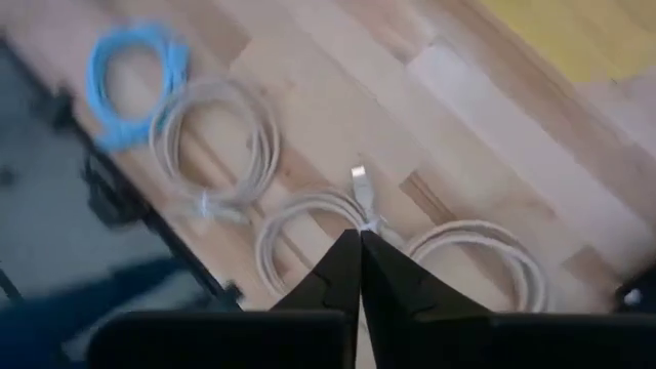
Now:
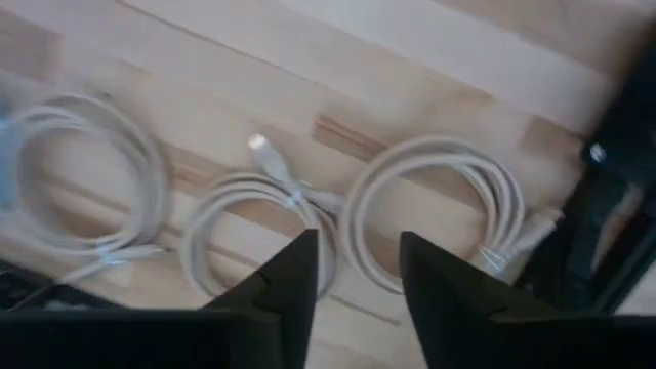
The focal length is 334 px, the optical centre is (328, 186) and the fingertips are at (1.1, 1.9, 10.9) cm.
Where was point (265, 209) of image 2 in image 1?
[340, 224]
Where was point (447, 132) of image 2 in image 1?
[508, 227]
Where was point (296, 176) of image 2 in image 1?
[377, 210]
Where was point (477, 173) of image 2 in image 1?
[520, 267]
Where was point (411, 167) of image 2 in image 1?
[469, 241]
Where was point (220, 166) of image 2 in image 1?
[321, 177]
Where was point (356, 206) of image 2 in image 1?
[414, 252]
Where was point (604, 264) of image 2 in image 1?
out of view
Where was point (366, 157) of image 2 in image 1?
[436, 219]
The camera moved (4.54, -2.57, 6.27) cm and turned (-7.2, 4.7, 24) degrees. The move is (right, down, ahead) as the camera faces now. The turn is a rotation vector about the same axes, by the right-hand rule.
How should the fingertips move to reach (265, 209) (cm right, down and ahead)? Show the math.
Same point in image 1: (340, 224)
Lens distortion: small
Corrected for the turn = (340, 224) rotated by (7.2, -4.7, -24) degrees = (319, 181)
Disparity in x = 319 − 265 = 54 px
Pixels from centre = 319 − 328 = -9 px
Depth = (focal length × move right − pixels from centre × move ahead) / disparity = (334 × 4.54 − (-9) × 6.27) / 54 = (1516.36 − (-56.43)) / 54 = 1572.79 / 54 = 29.1 cm
Right of the camera = (x − centre x) × depth / focal length = (265 − 328) × 29.1 / 334 = -5.5 cm
Down from the camera = (y − centre y) × depth / focal length = (209 − 186) × 29.1 / 334 = 2.0 cm
Offset = (right, down, depth) − fingertips = (-5.5, 2.0, 29.1) − (1.1, 1.9, 10.9) = (-6.6, 0.1, 18.2) cm
Is that point where the fingertips would close? no
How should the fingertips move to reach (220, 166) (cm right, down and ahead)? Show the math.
Same point in image 1: (321, 177)
Lens distortion: small
Corrected for the turn = (321, 177) rotated by (7.2, -4.7, -24) degrees = (282, 145)
Disparity in x = 282 − 220 = 62 px
Pixels from centre = 282 − 328 = -46 px
Depth = (focal length × move right − pixels from centre × move ahead) / disparity = (334 × 4.54 − (-46) × 6.27) / 62 = (1516.36 − (-288.42)) / 62 = 1804.78 / 62 = 29.1 cm
Right of the camera = (x − centre x) × depth / focal length = (220 − 328) × 29.1 / 334 = -9.4 cm
Down from the camera = (y − centre y) × depth / focal length = (166 − 186) × 29.1 / 334 = -1.7 cm
Offset = (right, down, depth) − fingertips = (-9.4, -1.7, 29.1) − (1.1, 1.9, 10.9) = (-10.5, -3.6, 18.2) cm
Is that point where the fingertips would close? no
